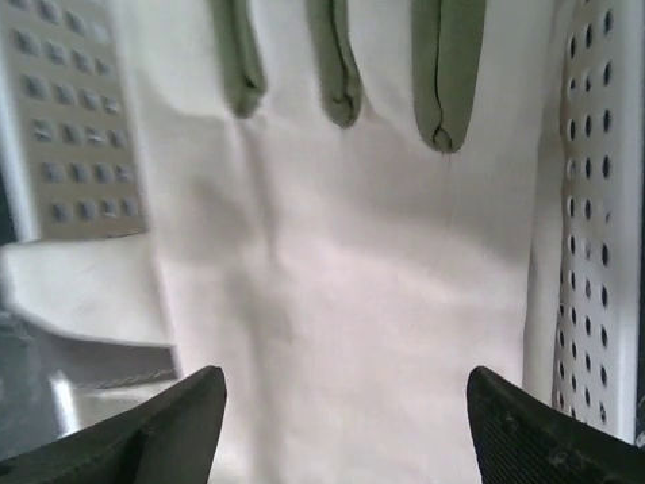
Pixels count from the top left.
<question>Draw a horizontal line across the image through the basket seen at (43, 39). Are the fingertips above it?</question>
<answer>No.</answer>
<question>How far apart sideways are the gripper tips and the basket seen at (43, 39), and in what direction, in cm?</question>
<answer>Close to 11.2 centimeters left.</answer>
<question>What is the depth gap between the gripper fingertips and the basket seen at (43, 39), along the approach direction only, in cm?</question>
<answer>11.8 centimeters from the fingertips.</answer>
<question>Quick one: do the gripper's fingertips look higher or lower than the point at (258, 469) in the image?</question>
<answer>The gripper's fingertips are higher in the image.</answer>
